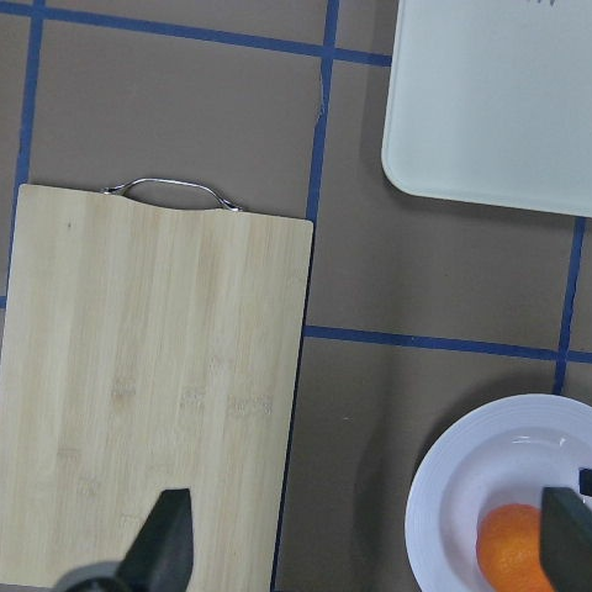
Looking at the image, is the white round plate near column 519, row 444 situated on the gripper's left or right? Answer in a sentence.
To line up with the white round plate, the gripper must shift right.

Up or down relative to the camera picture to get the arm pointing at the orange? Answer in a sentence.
In the wrist camera frame, the gripper points at the orange by going down.

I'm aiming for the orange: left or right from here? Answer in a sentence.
In this image, the orange sits on the gripper's right.

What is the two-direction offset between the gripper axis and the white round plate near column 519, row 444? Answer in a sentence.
To line the gripper up with the white round plate near column 519, row 444 in its own frame, it should move 16.4 centimetres right and 10.9 centimetres down.

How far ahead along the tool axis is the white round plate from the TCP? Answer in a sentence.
The remaining forward travel before the fingers are even with the white round plate is 33.4 centimetres.

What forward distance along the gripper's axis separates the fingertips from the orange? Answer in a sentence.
The approach-axis offset between the TCP and the orange is 30.1 centimetres.

